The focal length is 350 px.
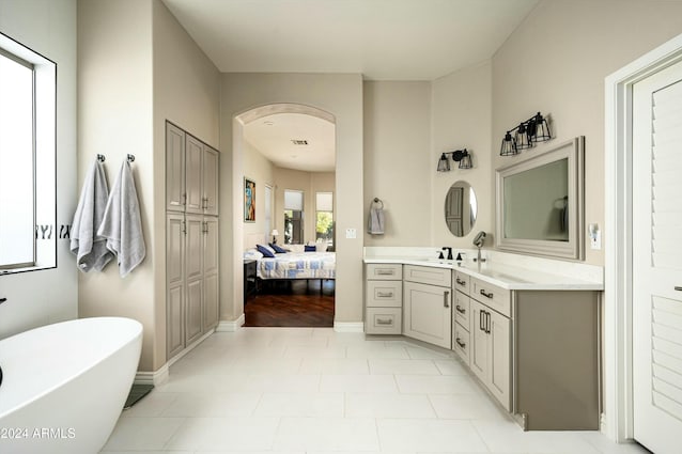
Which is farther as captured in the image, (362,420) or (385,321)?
(385,321)

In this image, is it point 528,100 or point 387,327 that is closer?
point 528,100

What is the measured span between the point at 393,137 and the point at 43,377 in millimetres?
3767

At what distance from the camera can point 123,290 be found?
8.69 feet

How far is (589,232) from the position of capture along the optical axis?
2.17 m

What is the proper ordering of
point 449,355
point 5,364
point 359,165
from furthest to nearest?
point 359,165 → point 449,355 → point 5,364

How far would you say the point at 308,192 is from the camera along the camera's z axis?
10.5 m

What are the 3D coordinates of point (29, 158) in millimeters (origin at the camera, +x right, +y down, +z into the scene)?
(-2116, -465, 2403)

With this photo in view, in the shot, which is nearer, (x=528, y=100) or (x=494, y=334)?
(x=494, y=334)

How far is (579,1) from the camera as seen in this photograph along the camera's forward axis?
226 centimetres

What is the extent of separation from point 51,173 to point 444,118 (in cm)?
370

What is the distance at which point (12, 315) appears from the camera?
2146 mm

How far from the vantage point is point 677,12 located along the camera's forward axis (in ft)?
5.24

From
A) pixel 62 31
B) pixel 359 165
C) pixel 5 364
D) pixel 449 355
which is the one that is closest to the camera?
pixel 5 364

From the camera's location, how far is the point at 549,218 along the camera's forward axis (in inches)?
99.6

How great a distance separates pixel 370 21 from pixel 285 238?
290 inches

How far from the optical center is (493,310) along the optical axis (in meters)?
2.39

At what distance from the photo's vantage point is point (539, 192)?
268 cm

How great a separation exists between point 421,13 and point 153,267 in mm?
2957

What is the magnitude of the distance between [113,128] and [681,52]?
3400mm

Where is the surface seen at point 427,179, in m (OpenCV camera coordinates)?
(1.03, -0.56, 4.23)

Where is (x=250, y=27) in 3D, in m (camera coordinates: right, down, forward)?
(-0.81, -1.79, 3.17)

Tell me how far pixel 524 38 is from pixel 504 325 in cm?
237
